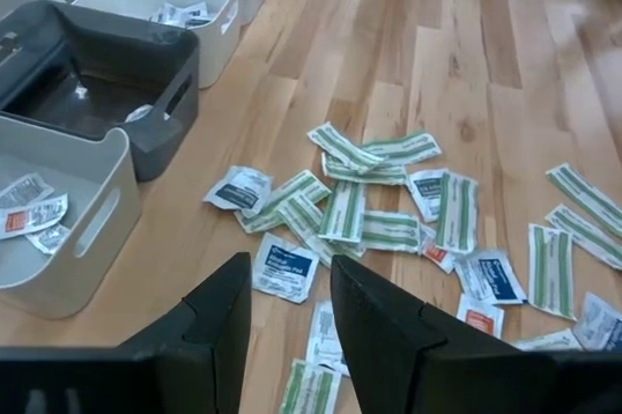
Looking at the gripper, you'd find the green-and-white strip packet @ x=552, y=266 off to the right in this shot.
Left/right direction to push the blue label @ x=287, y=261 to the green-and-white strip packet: right.
